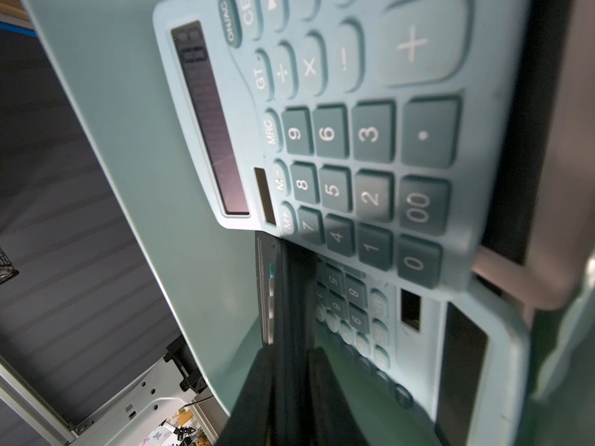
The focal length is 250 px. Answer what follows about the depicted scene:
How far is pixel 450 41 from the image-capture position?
60 millimetres

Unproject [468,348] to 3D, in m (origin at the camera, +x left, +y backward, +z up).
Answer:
(-0.068, -0.102, -0.047)

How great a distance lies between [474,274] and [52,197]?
0.627 metres

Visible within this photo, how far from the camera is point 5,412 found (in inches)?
18.39

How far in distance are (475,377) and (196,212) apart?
0.177 meters

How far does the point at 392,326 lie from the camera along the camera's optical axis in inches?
5.48

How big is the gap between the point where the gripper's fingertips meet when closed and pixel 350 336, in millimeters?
92

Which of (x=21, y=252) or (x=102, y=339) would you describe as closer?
(x=21, y=252)

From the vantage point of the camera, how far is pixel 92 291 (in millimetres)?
530

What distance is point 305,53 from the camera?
0.087 m

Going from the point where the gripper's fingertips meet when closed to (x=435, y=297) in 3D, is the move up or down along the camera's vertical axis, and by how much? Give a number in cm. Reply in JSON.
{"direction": "up", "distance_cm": 2.3}

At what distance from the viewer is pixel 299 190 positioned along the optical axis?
0.387ft

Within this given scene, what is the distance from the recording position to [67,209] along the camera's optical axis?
0.469 meters

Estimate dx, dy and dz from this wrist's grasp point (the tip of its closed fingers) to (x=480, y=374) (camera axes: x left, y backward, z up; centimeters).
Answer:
(-7.3, -0.4, -0.6)

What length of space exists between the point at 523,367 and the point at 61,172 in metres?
0.639

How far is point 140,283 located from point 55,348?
0.180 meters

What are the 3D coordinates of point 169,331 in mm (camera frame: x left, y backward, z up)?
(348, -677, -274)

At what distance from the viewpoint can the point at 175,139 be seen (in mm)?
156

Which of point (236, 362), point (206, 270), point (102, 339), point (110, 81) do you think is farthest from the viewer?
point (102, 339)

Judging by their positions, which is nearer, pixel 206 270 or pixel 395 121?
pixel 395 121

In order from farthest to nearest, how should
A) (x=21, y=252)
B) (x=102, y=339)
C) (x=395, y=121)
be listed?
(x=102, y=339) → (x=21, y=252) → (x=395, y=121)

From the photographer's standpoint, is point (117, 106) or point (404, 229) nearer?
point (404, 229)

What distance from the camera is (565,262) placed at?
0.208 ft

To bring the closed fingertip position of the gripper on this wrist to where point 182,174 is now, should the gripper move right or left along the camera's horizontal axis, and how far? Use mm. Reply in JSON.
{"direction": "left", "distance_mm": 76}

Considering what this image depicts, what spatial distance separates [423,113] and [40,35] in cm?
15.7

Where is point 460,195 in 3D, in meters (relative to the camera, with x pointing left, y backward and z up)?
(-0.048, -0.074, 0.008)

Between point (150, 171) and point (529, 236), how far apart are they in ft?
0.576
